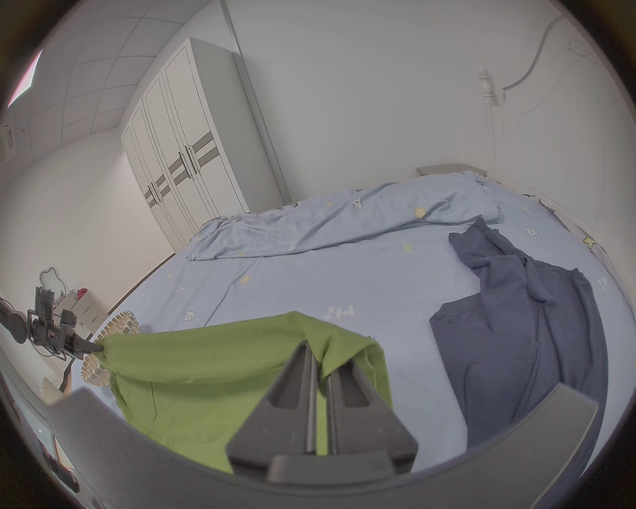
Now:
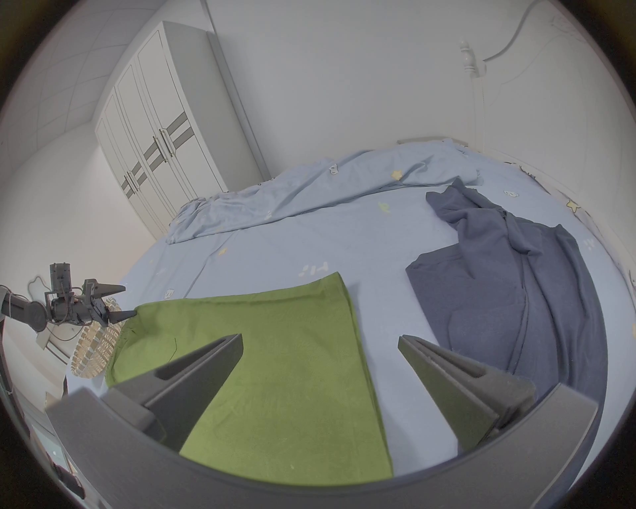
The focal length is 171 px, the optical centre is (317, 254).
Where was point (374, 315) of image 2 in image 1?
[397, 365]
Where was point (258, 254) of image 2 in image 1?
[282, 288]
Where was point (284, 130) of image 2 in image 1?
[306, 154]
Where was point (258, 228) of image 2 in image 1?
[282, 259]
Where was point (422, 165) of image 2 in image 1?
[445, 203]
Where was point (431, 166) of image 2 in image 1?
[454, 203]
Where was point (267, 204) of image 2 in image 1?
[291, 235]
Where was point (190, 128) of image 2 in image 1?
[215, 148]
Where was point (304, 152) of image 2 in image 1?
[324, 177]
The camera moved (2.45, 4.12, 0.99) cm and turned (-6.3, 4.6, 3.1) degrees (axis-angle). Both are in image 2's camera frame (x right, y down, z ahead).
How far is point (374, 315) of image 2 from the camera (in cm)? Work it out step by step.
In image 1: (397, 365)
Lens distortion: too large to triangulate
Depth by eye ≈ 19.6 cm
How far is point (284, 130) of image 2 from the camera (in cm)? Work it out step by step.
In image 1: (306, 154)
Lens distortion: too large to triangulate
Depth by eye ≈ 119.0 cm
